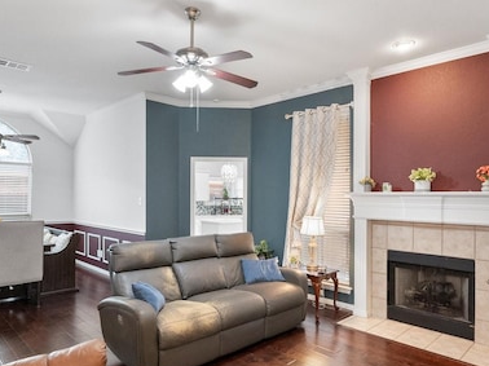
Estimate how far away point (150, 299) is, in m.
3.246
